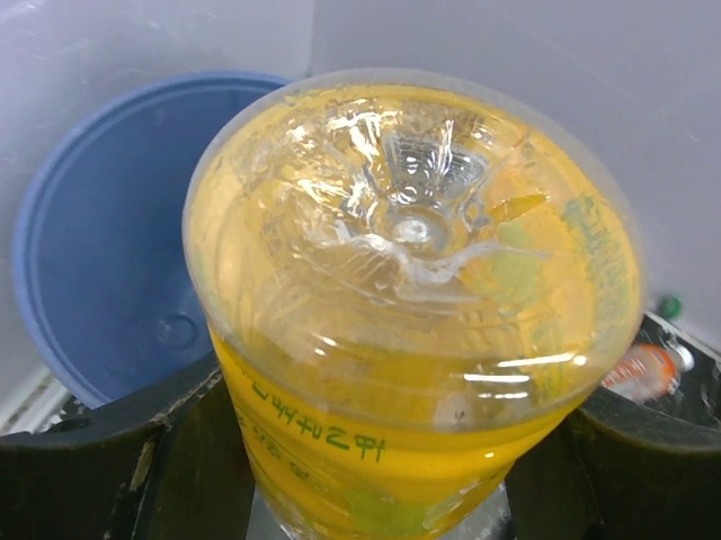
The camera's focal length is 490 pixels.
The spot at (671,448) lies at roughly five centimetres from the camera.
The spot at (241,63) lies at a distance from the spot at (161,167) of about eighteen centimetres.
The distance between the lens and the spot at (715,42) is thirty-nine centimetres.
Of the spot at (160,75) and the spot at (62,28), the one farther from the camera is the spot at (160,75).
